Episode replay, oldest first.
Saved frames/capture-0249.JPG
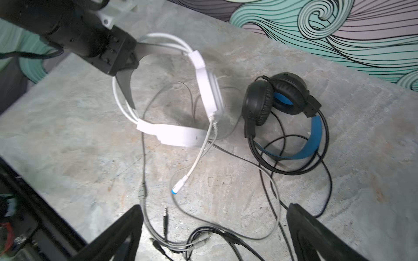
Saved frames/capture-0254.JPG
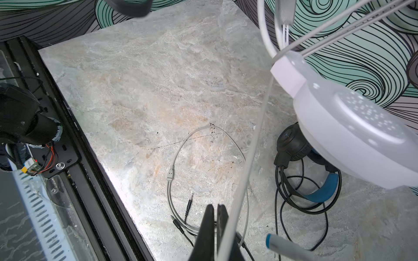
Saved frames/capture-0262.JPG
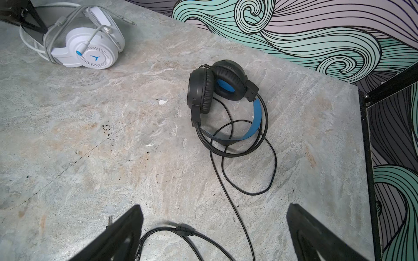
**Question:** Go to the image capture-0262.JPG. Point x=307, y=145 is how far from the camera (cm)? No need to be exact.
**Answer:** Relative to the camera, point x=307, y=145 sits at a depth of 39 cm.

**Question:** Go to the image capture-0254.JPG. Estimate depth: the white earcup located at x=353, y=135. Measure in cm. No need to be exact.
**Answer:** The white earcup located at x=353, y=135 appears at a camera distance of 10 cm.

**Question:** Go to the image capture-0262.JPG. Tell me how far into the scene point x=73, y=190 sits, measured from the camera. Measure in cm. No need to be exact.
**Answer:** Seen from the camera, point x=73, y=190 lies at a depth of 29 cm.

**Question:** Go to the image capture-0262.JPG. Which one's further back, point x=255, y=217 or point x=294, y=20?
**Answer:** Comparing how far point x=255, y=217 and point x=294, y=20 are from the camera, the farther is point x=294, y=20.

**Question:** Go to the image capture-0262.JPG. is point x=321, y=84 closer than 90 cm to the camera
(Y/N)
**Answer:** Y.

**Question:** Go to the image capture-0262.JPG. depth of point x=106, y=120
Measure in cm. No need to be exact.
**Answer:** The z-distance from the camera to point x=106, y=120 is 35 cm.

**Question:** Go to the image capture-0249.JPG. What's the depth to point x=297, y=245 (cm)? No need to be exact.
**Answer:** Point x=297, y=245 is at a depth of 8 cm.

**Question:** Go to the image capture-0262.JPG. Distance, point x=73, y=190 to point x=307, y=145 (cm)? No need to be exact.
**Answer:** distance from point x=73, y=190 to point x=307, y=145 is roughly 54 cm

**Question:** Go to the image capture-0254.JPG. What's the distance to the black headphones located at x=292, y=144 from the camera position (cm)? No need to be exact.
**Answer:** The distance between the camera and the black headphones located at x=292, y=144 comes out to 38 cm.

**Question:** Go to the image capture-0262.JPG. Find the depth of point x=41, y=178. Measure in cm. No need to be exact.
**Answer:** Point x=41, y=178 sits 29 cm from the camera.

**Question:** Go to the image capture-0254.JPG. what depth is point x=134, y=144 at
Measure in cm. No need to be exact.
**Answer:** The distance between the lens and point x=134, y=144 is 39 cm.

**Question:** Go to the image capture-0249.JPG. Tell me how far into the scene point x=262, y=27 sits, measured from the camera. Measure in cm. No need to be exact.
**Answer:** From where the picture was taken, point x=262, y=27 is about 51 cm away.

